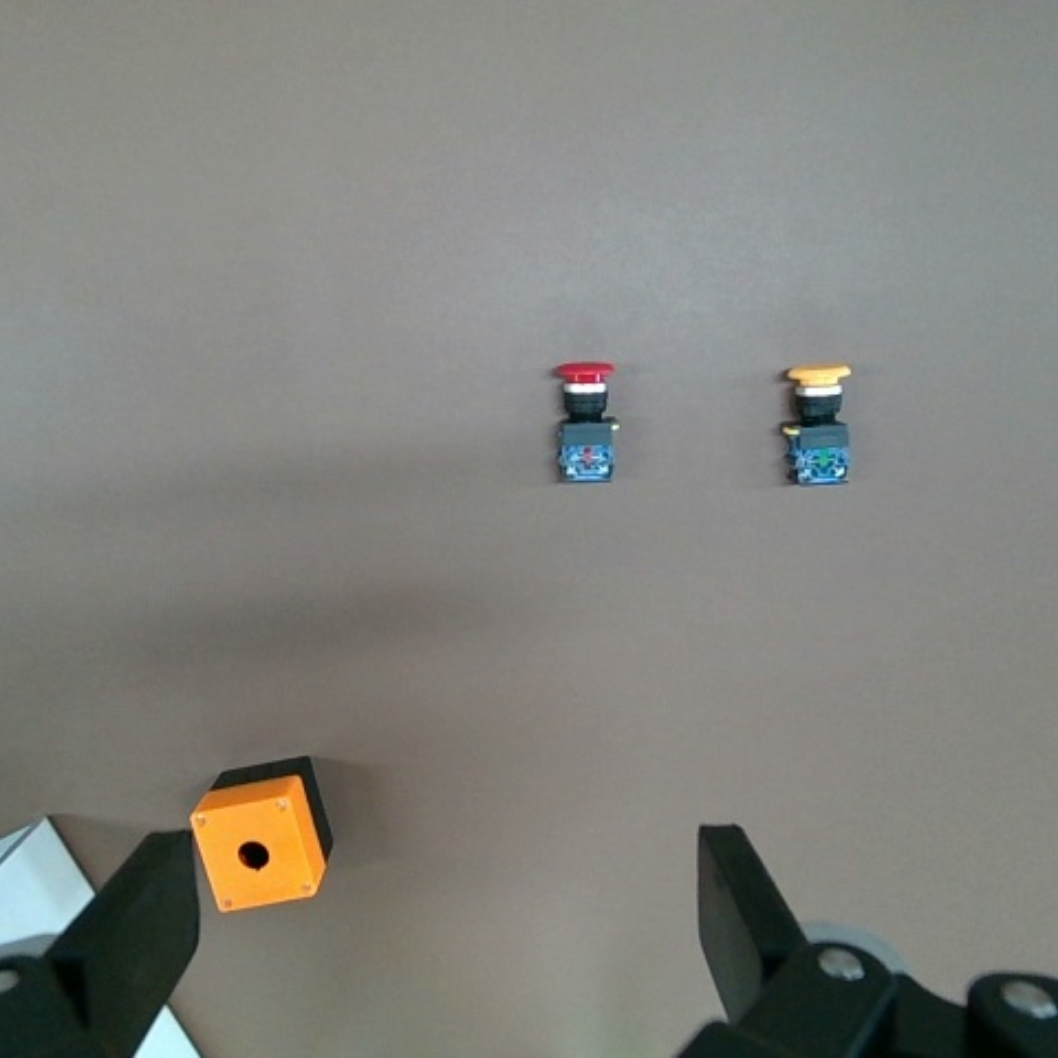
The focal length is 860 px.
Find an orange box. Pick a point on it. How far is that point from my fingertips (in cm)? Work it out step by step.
Where the fingertips would meet: at (447, 843), depth ≈ 16.4 cm
Orange box: at (261, 821), depth ≈ 58.1 cm
Forward = object depth - fingertip depth = 58.1 - 16.4 = 41.7 cm
Right of the fingertips ≈ -15.5 cm
Down from the fingertips ≈ 13.7 cm
Total distance = √(forward² + right² + down²) = √(41.7² + (-15.5)² + 13.7²) = 46.5 cm
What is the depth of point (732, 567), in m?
0.604
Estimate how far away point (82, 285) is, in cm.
57.1
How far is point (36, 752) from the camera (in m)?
0.640
